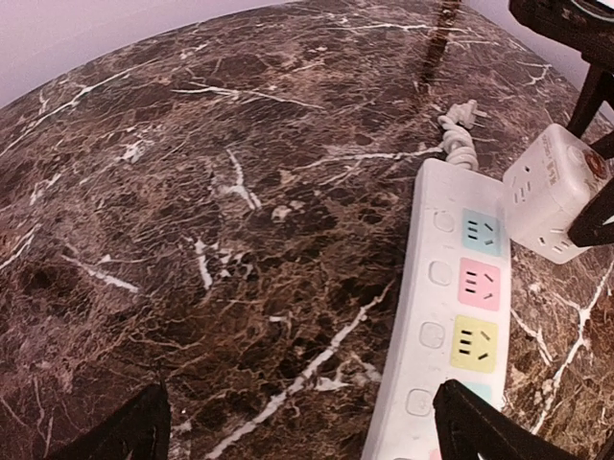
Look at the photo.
Q1. What is the forward (approach-axis) distance from the jaw tips to the white power strip at x=451, y=334?
[A] 4 cm [B] 2 cm [C] 8 cm
A1. [C] 8 cm

Q2. Robot self-check: advance 16 cm in gripper direction; still short of the white plug at x=557, y=176?
[A] No [B] Yes
A2. [A] No

Q3. Which side of the fingers is the white plug at x=557, y=176 on, and how far over?
[A] right by 13 cm [B] left by 13 cm
A3. [A] right by 13 cm

